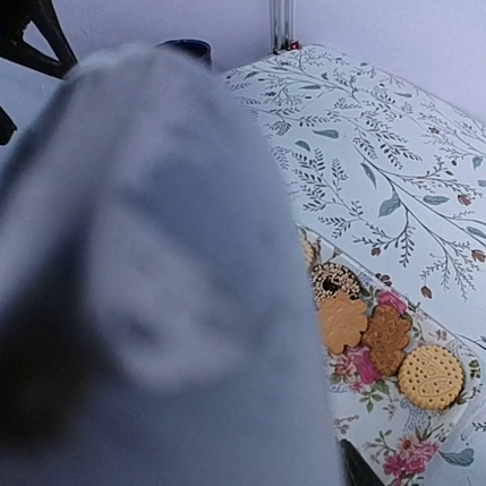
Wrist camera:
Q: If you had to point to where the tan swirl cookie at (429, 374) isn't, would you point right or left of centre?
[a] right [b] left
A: b
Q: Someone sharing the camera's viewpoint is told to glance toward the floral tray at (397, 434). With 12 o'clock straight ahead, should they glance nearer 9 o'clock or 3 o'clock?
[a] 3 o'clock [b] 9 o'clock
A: a
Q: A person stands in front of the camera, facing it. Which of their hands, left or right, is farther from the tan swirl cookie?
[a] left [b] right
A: b
